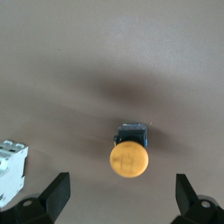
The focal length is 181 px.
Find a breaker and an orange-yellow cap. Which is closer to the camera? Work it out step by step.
Breaker: pixel (2, 171), depth ≈ 22.2 cm
Orange-yellow cap: pixel (129, 159), depth ≈ 18.0 cm
Depths: 18.0 < 22.2
Closer to the camera: orange-yellow cap
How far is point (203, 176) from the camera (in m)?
0.27
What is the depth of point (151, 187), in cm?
27.5
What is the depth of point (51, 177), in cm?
27.4
